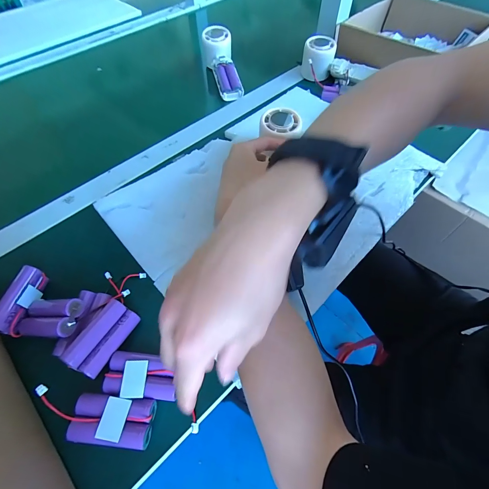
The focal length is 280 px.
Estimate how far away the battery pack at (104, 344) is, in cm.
26.3
